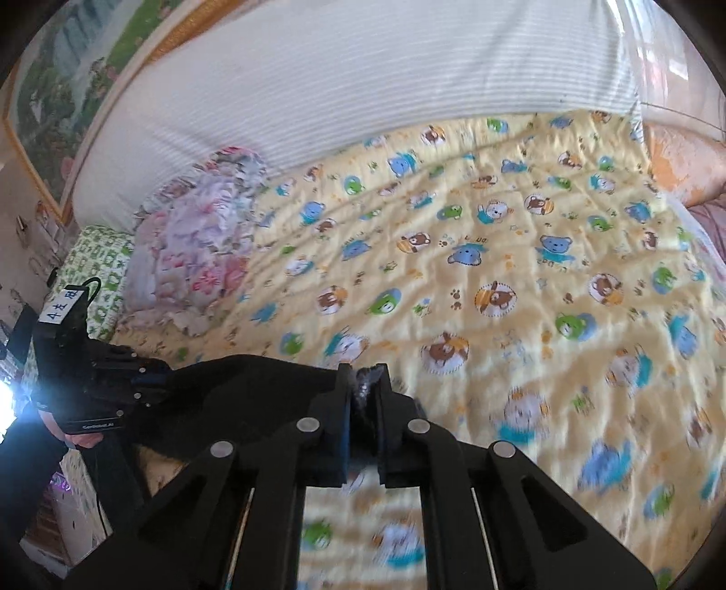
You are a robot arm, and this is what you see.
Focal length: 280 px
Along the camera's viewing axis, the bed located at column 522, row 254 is 19.3 cm out.
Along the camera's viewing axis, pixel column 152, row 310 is 41.5 cm out.
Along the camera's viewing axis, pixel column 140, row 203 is 47.3 cm out.
